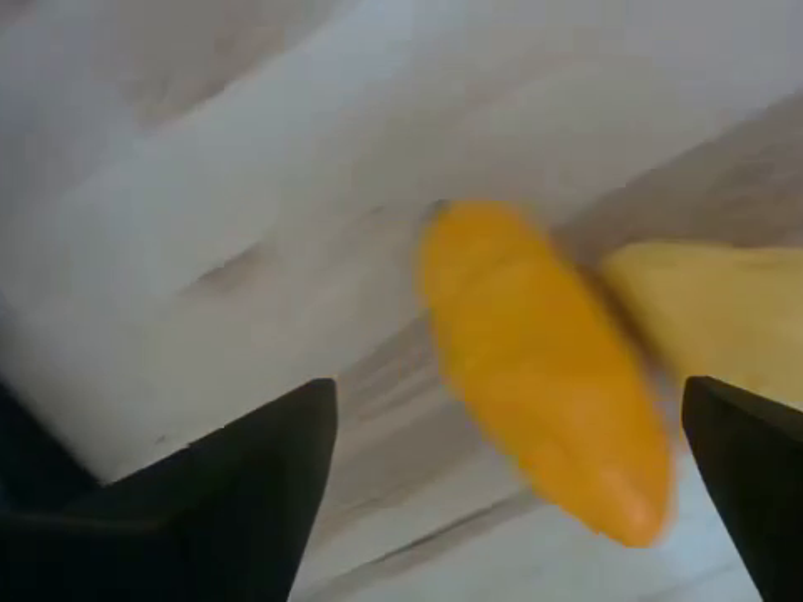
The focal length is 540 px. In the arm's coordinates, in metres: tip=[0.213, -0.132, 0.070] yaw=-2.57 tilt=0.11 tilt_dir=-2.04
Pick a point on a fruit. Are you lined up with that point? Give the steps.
Fruit: at (537, 362)
Spot straight below the gripper: (496, 344)
Error right in the picture ≈ 0.011 m
Error up in the picture ≈ -0.005 m
Picture right, in the arm's axes = (cos(yaw), sin(yaw)) = (cos(-2.57), sin(-2.57)) = (-0.841, -0.541)
Picture up, in the arm's axes = (-sin(yaw), cos(yaw)) = (0.541, -0.841)
Move = error right × picture right + error up × picture up = 0.011 × (-0.841, -0.541) + (-0.005) × (0.541, -0.841) = (-0.012, -0.002) m
Target = tip + move = (0.213, -0.132) + (-0.012, -0.002) = (0.201, -0.134) m
Distance to move = √((-0.012)² + (-0.002)²) = 0.012 m
Lined up (within 0.02 m)? 0.012 < 0.02, so yes
